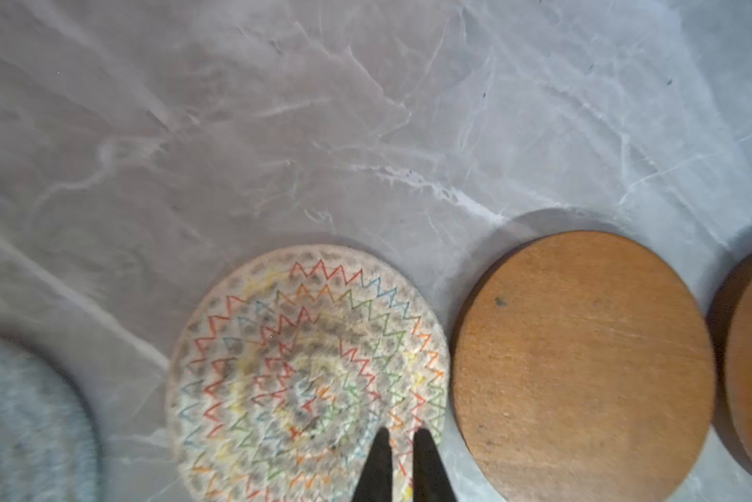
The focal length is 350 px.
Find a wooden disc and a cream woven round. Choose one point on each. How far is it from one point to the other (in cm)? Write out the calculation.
Wooden disc: pixel (584, 369), depth ≈ 13.7 cm
Cream woven round: pixel (310, 356), depth ≈ 13.2 cm
Difference across the image ≈ 10.6 cm
Depth difference = 13.7 − 13.2 = 0.5 cm
Total distance = √(difference across the image² + depth difference²) = √(10.6² + 0.5²) = 10.6 cm
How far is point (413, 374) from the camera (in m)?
0.135
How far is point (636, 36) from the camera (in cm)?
16.0
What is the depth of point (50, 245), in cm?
13.0
